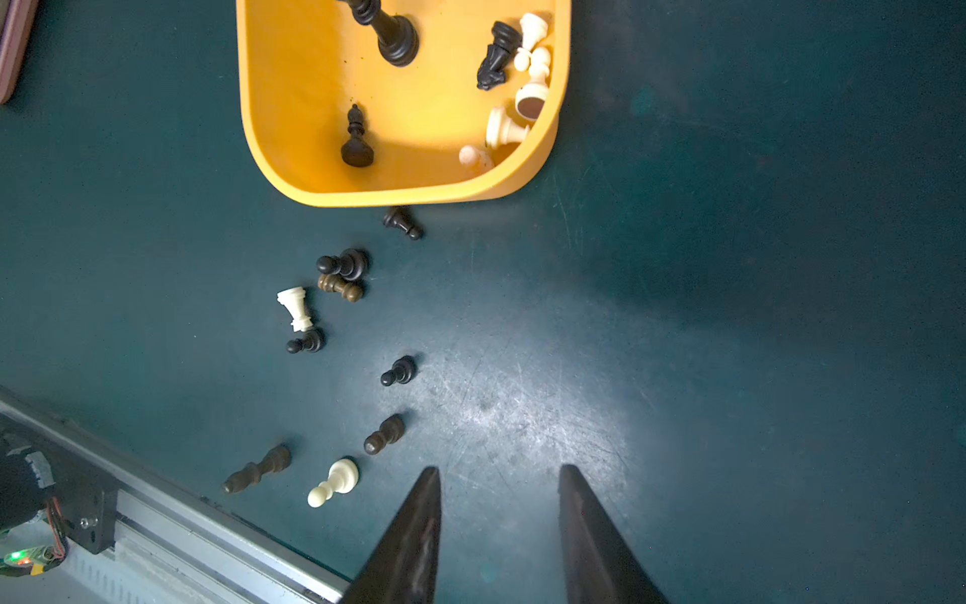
end effector centering move for the shallow yellow plastic tub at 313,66:
10.8 cm to the left / 11.4 cm up
approach-axis distance from the jaw tips to the shallow yellow plastic tub:
18.0 cm
fingertip plane to the white pawn at 343,472:
10.2 cm
